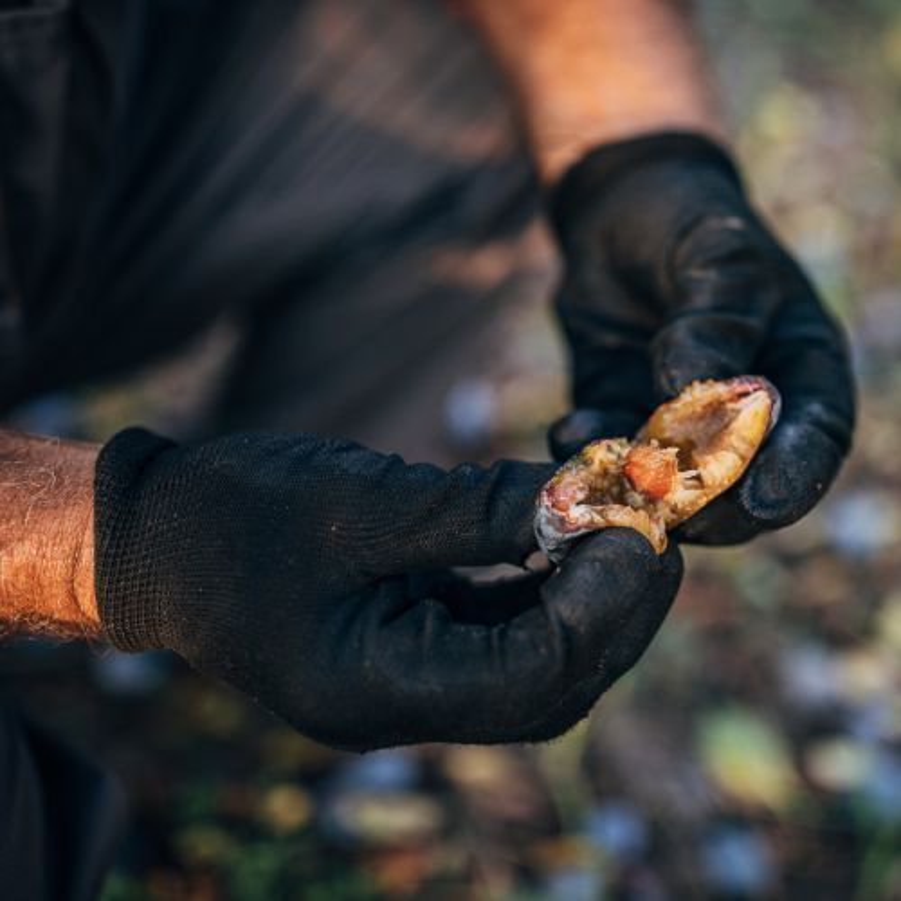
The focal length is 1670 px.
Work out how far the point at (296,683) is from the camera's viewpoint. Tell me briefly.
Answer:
About 0.484m.
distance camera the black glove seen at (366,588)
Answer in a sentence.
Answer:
The black glove seen at (366,588) sits about 0.506m away.
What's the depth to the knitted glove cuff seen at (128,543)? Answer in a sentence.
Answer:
I'd say 0.509m.
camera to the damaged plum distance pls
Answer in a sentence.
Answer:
It's roughly 0.525m from the lens.
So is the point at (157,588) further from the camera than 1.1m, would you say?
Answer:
no
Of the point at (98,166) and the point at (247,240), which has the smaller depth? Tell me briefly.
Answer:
Closer: the point at (98,166)
